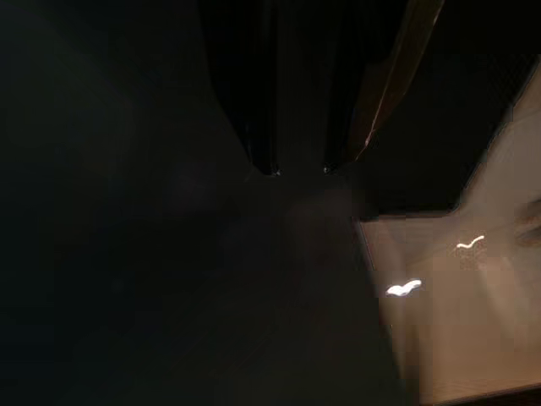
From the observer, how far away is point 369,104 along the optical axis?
0.07 m

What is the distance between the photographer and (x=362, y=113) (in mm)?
76
